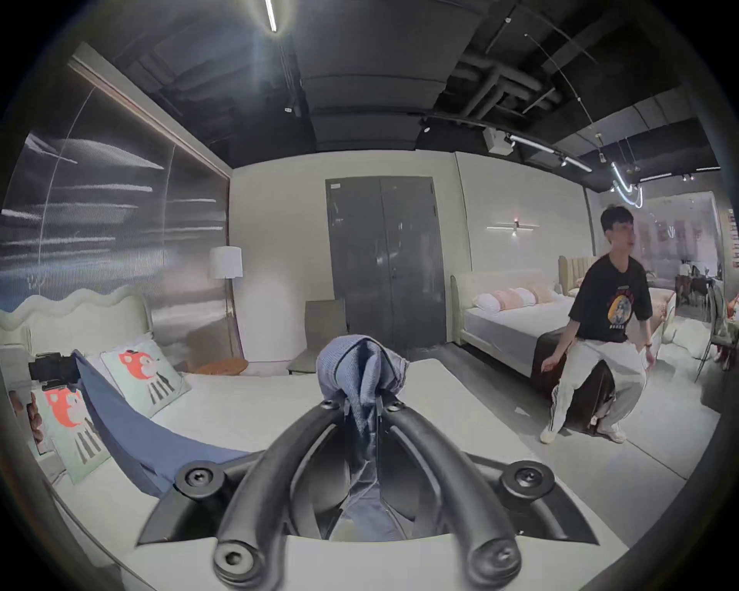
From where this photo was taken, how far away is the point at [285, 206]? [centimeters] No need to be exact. 255
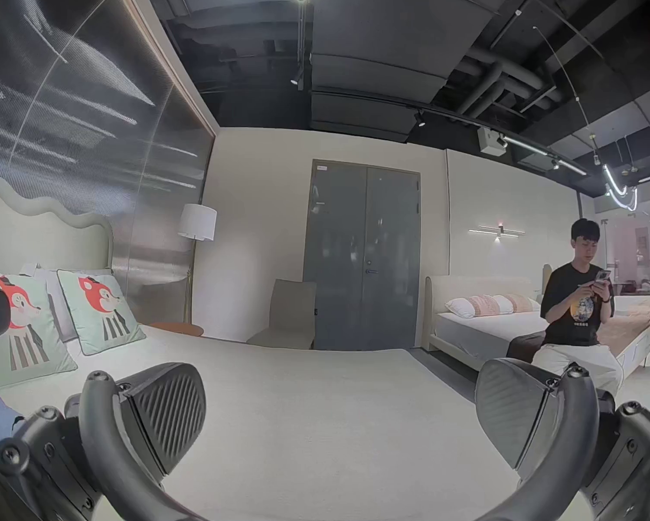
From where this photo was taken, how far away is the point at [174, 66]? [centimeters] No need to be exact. 154
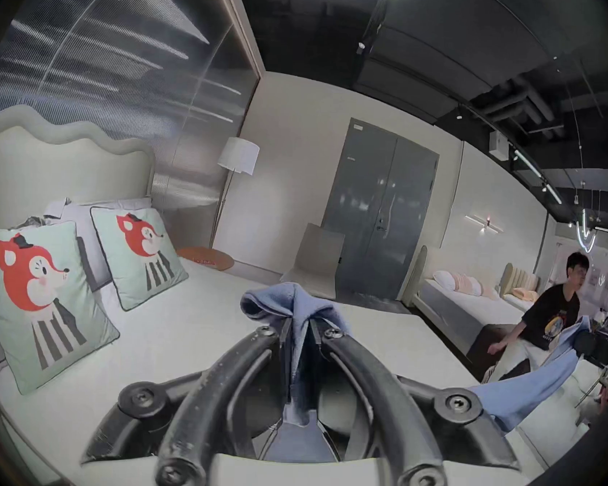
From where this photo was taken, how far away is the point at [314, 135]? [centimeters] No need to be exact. 246
